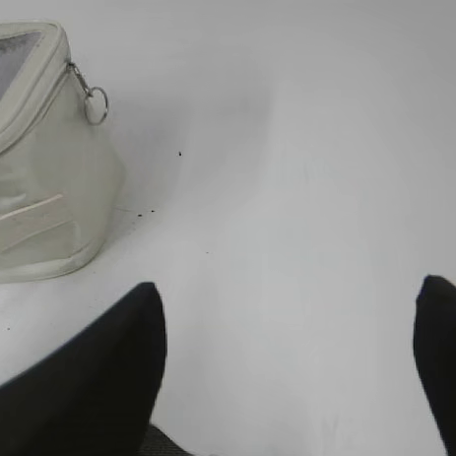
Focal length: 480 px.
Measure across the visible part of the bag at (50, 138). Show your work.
Real size ≈ 19.2 cm
Edges: (50, 22), (50, 278)
Apparent size = 278 - 22 = 256 px
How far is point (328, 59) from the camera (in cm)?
52.8
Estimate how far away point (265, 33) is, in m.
0.564
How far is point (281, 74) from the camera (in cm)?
51.9
